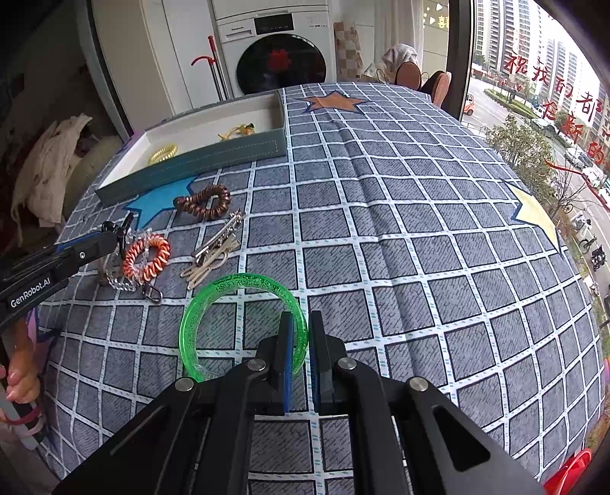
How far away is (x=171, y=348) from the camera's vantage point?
0.14 metres

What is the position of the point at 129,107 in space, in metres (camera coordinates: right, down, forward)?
(-0.844, -0.767, 0.750)

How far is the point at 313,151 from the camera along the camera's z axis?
0.26 meters

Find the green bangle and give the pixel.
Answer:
(228, 296)

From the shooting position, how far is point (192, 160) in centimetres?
24.3

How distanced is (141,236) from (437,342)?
0.893ft

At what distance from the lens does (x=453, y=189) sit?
203 millimetres

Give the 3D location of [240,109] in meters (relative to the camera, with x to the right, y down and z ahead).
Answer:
(-0.109, -0.287, 0.371)

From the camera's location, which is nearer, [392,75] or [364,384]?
[364,384]

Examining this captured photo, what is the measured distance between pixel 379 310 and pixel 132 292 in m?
0.20

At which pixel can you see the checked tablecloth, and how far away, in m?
(381, 213), 0.189 m

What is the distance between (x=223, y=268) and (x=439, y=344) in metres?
0.16

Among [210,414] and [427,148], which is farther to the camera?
[427,148]

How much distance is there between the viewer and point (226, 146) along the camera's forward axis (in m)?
0.24

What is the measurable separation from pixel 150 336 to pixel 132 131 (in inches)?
50.71

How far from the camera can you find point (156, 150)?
34.6cm

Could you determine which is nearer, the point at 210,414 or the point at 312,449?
the point at 210,414

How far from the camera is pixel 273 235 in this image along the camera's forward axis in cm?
18.6

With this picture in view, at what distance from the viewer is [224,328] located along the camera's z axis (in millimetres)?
148
